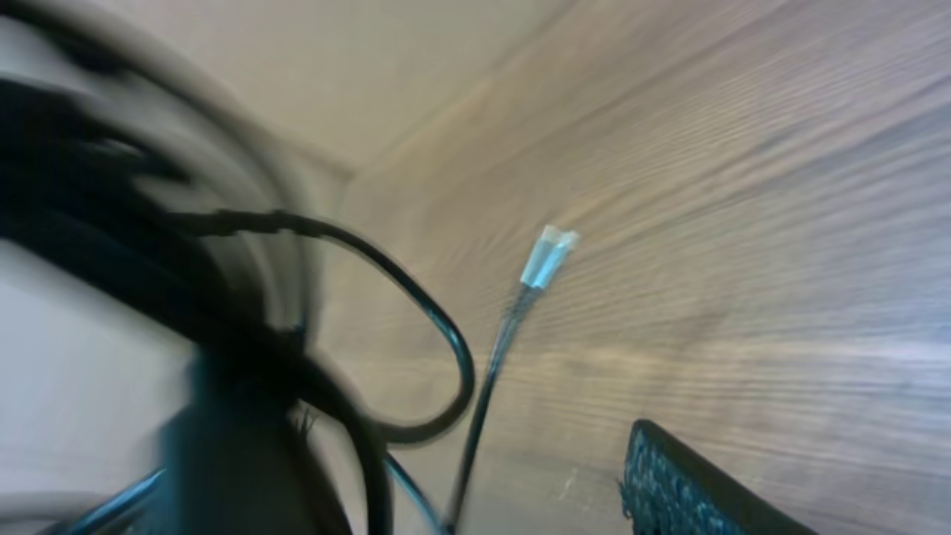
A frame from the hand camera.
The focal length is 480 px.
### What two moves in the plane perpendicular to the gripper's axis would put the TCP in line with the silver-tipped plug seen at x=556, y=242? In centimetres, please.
Right 6.8 centimetres / down 7.8 centimetres

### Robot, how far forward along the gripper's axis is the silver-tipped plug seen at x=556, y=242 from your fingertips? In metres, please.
0.299 metres

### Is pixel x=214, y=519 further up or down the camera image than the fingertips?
Down

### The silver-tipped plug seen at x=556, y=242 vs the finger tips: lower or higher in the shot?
Higher

